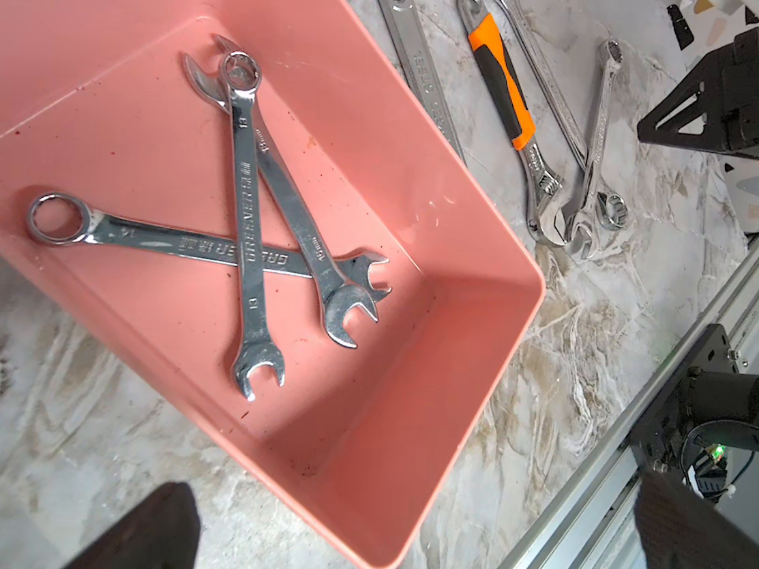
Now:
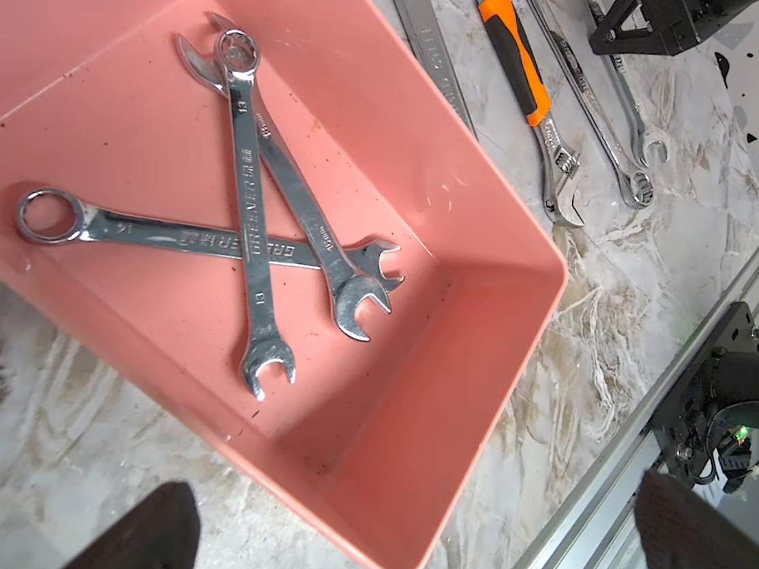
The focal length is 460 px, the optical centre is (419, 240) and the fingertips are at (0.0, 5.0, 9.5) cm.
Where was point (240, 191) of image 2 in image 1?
[238, 202]
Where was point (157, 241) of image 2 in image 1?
[156, 246]
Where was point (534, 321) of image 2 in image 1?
[513, 332]
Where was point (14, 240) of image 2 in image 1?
[25, 240]
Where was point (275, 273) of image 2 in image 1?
[268, 280]
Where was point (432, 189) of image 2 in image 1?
[420, 206]
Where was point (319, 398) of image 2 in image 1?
[306, 401]
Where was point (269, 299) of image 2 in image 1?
[262, 304]
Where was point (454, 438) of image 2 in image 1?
[435, 442]
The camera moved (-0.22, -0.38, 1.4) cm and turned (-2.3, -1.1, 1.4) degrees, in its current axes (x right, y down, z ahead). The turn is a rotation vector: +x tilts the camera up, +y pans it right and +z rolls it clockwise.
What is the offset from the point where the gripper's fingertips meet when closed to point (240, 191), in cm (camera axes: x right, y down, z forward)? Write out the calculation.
In image 1: (238, 202)
Lens distortion: small
Corrected for the turn = (238, 202) rotated by (2.3, 1.1, -1.4) degrees = (246, 188)
Shift in x = 246 - 240 = 6 px, too small to triangulate
Depth ~ 22.1 cm
Right of the camera ~ -8.6 cm
Down from the camera ~ -2.2 cm
Offset = (right, down, depth) - fingertips = (-8.6, -2.2, 22.1) - (0.0, 5.0, 9.5) = (-8.6, -7.2, 12.6) cm
Between the fingers? no
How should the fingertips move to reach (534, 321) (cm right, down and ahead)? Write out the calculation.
In image 1: (513, 332)
Lens distortion: small, but non-square pixels can throw off triangulation
Depth ~ 22.4 cm
Right of the camera ~ 5.6 cm
Down from the camera ~ 3.6 cm
Offset = (right, down, depth) - fingertips = (5.6, 3.6, 22.4) - (0.0, 5.0, 9.5) = (5.6, -1.4, 12.9) cm
Between the fingers? no
